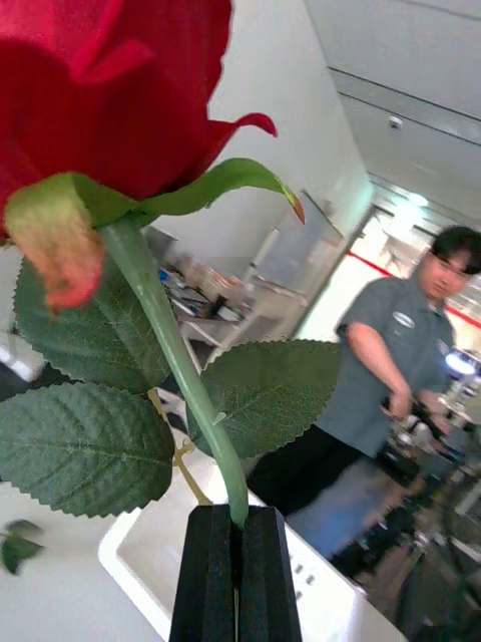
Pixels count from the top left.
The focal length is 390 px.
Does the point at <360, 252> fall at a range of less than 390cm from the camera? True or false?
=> False.
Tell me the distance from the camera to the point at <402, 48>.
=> 257cm.
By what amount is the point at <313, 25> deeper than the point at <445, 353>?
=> 151cm.
